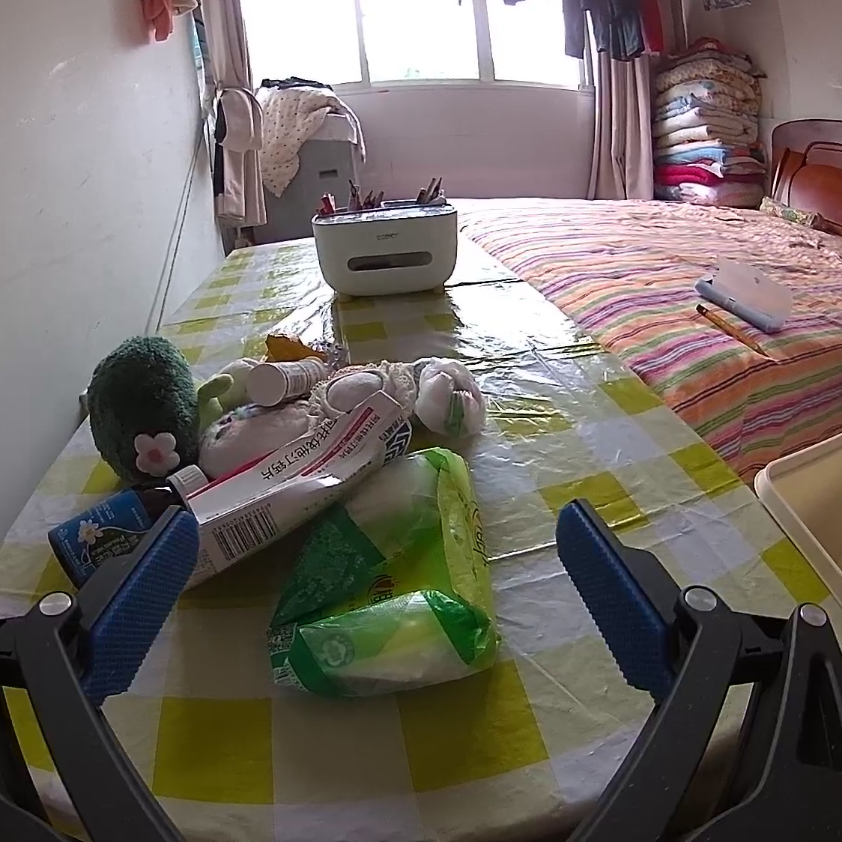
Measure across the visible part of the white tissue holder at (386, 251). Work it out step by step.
Actual size ≈ 19.5 cm
Edge pixels: (317, 256), (457, 241)
Size in the image = sqrt((457 - 317)^2 + (256 - 241)^2) = 141 px
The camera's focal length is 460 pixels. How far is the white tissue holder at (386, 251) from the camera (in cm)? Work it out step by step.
Depth = focal length * actual size / size in the image = 460 * 19.5 / 141 = 63.6 cm
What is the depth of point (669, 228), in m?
1.05
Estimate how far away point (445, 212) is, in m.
0.60
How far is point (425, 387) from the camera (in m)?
0.30
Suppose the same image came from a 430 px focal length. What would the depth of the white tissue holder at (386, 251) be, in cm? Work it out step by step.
Depth = focal length * actual size / size in the image = 430 * 19.5 / 141 = 59.5 cm
